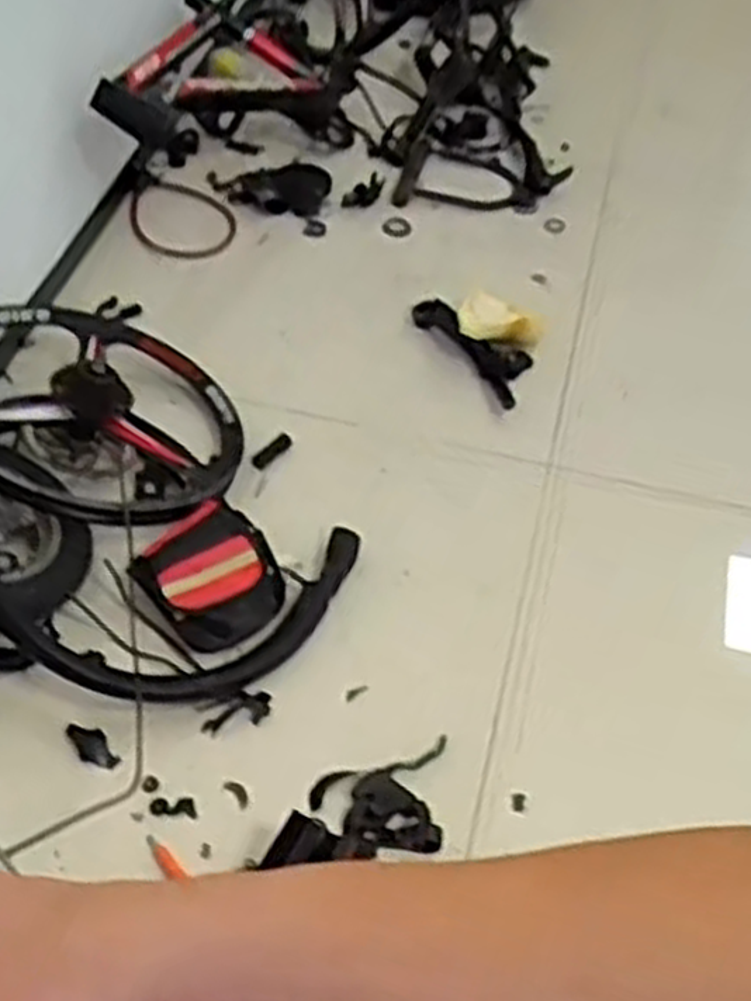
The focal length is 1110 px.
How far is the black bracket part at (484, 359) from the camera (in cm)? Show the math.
Endpoints: (412, 307), (515, 405)
Physical size ≈ 21.5 cm
Size in pixels = √((515 - 412)² + (405 - 307)²) = 142 px
Depth = focal length · physical size / size in pixels = 1110 · 21.5 / 142 = 168.1 cm
